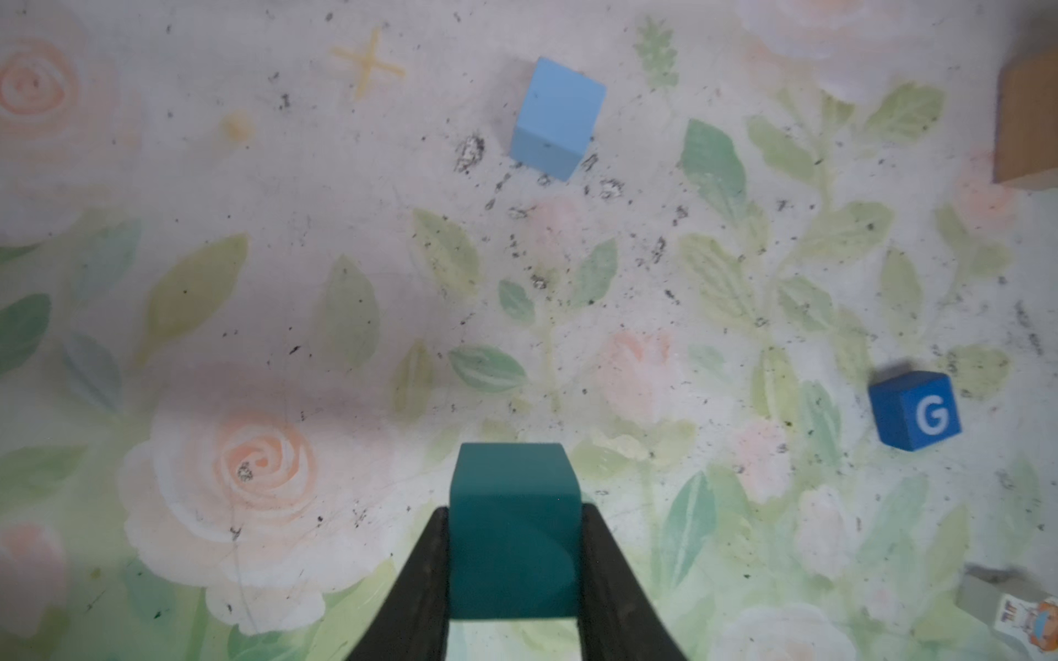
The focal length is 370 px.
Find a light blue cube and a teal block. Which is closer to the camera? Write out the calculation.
Light blue cube: at (563, 99), depth ≈ 15.0 cm
Teal block: at (516, 489), depth ≈ 8.4 cm
Depths: 8.4 < 15.0
Answer: teal block
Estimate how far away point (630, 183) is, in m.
0.18
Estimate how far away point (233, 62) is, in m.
0.16
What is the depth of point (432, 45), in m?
0.17
